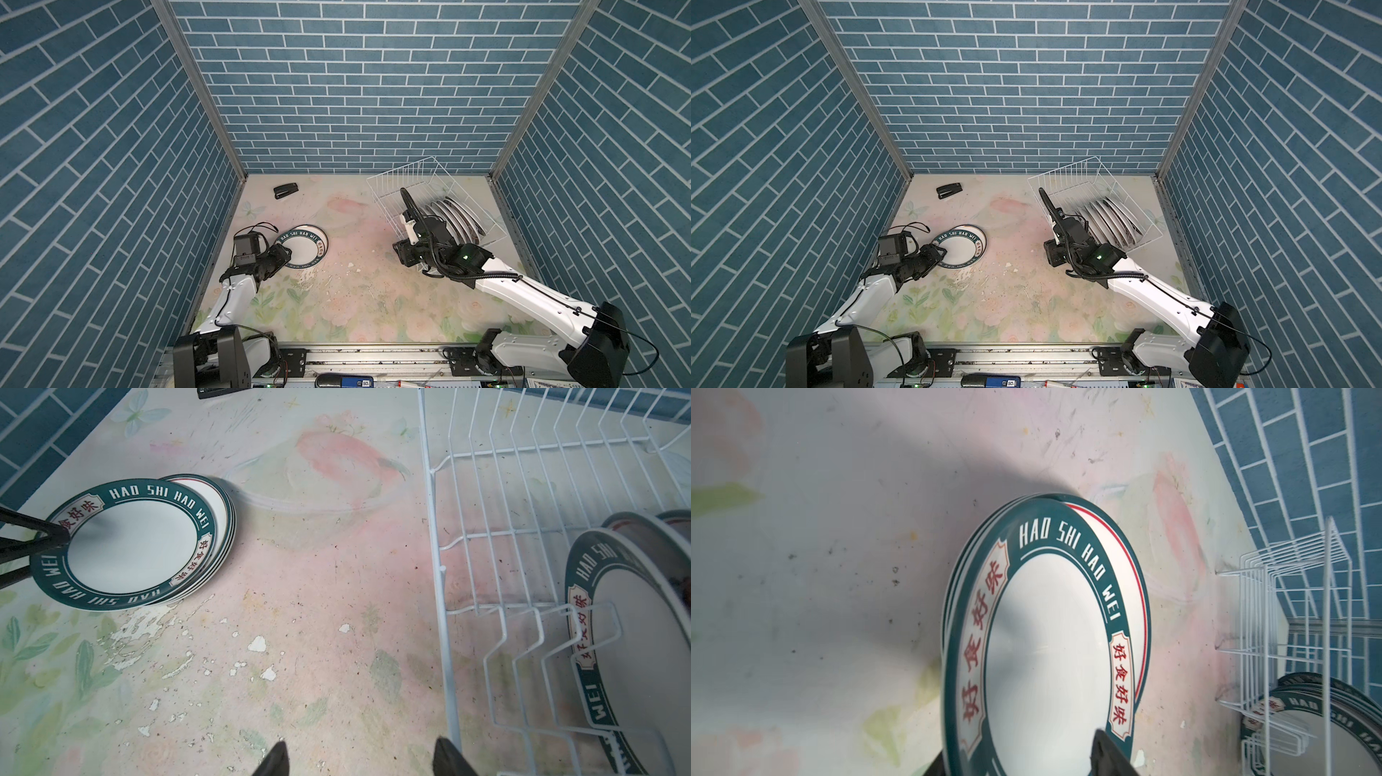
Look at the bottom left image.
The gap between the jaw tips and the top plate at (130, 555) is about 39.3 centimetres.
